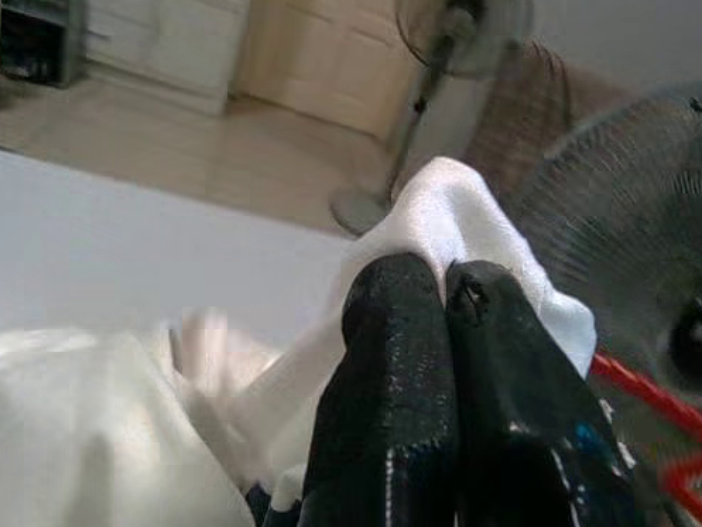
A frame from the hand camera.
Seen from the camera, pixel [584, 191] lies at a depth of 20.5 inches.
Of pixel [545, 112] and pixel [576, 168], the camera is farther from pixel [545, 112].
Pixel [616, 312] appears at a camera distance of 20.7 inches.
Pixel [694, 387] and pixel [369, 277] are 22.1 inches apart.
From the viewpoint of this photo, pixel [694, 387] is 20.9 inches away.
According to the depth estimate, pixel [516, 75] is 34.0 inches from the camera.
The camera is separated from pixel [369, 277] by 3.4 inches.
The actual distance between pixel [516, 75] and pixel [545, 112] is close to 2.9 inches.
